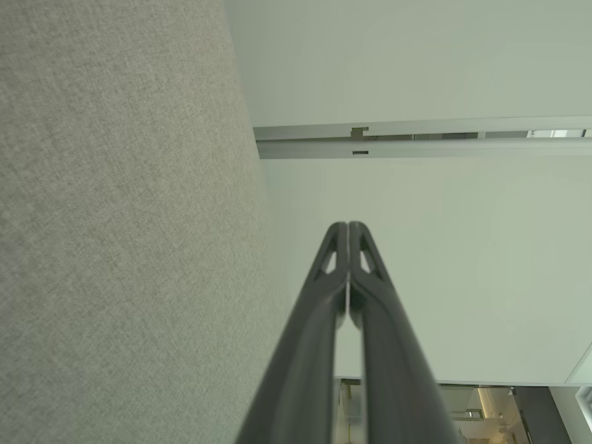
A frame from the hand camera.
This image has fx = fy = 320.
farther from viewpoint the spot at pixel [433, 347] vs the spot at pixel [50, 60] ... the spot at pixel [433, 347]
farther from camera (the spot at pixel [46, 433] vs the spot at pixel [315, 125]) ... the spot at pixel [315, 125]
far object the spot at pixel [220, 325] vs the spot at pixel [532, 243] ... the spot at pixel [532, 243]
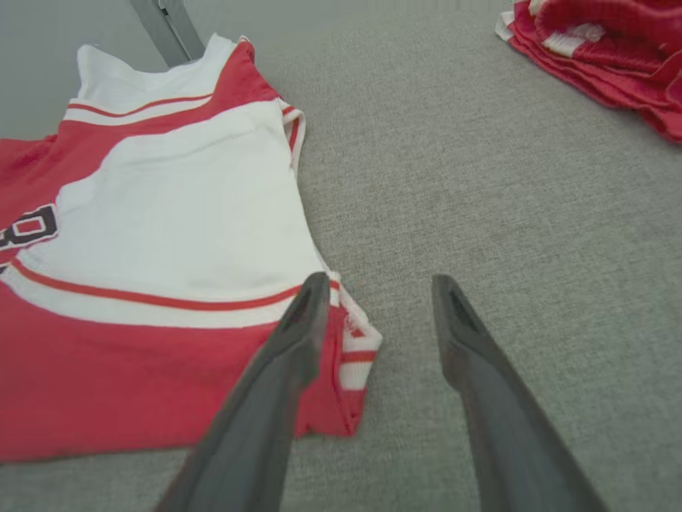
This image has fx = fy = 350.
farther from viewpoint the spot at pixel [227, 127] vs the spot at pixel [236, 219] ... the spot at pixel [227, 127]
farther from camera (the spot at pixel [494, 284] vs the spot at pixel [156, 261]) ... the spot at pixel [156, 261]
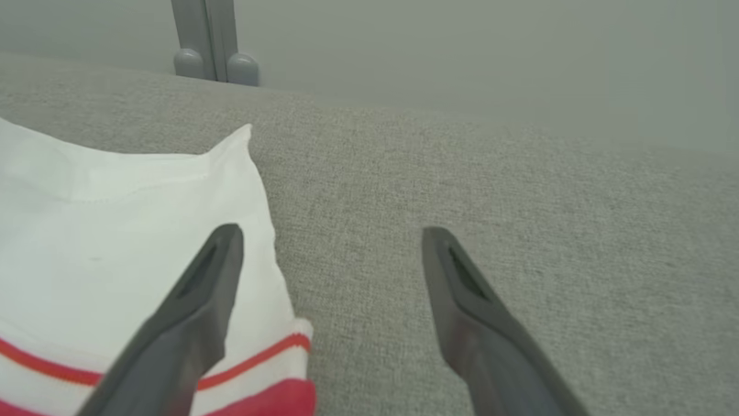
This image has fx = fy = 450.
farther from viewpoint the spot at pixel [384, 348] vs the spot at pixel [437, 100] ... the spot at pixel [437, 100]
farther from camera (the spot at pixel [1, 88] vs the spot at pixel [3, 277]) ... the spot at pixel [1, 88]
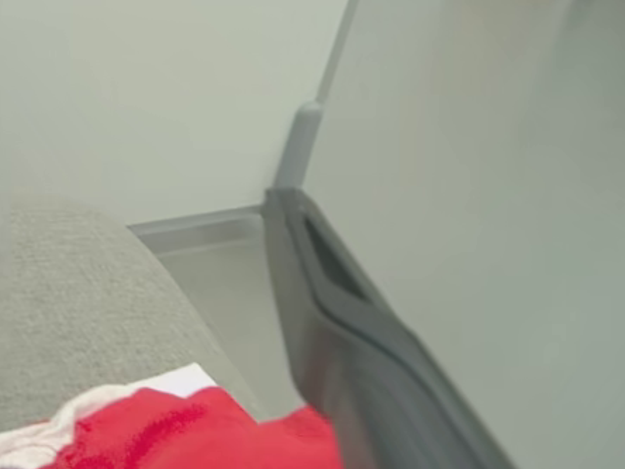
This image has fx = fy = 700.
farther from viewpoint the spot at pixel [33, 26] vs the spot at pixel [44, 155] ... the spot at pixel [44, 155]
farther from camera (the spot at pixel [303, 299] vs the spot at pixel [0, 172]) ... the spot at pixel [0, 172]
